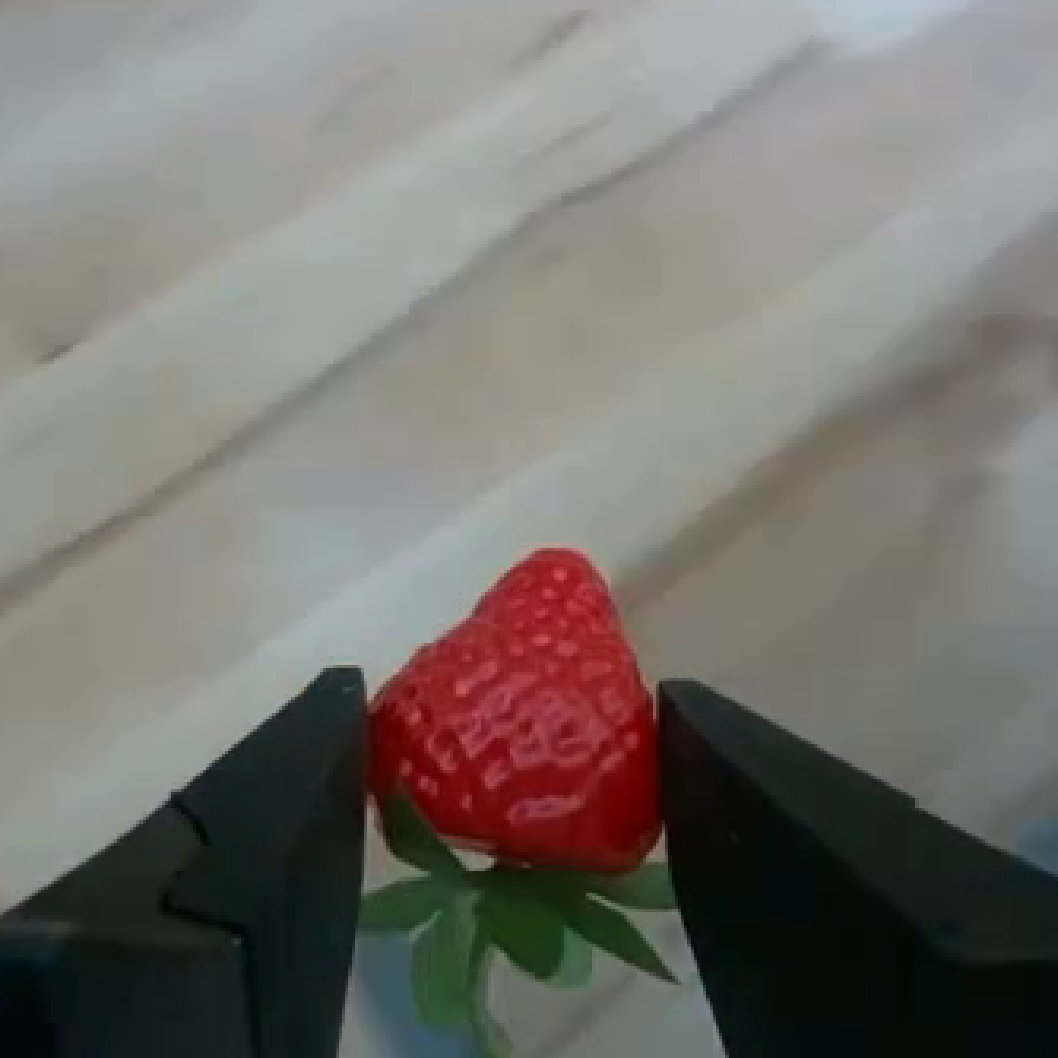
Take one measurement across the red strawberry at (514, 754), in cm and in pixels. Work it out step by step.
Physical size ≈ 3.3 cm
Edges: (514, 568), (514, 860)
Size in pixels = 860 - 568 = 292 px
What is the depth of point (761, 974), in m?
0.08
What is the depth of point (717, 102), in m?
0.29
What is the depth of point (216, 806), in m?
0.07
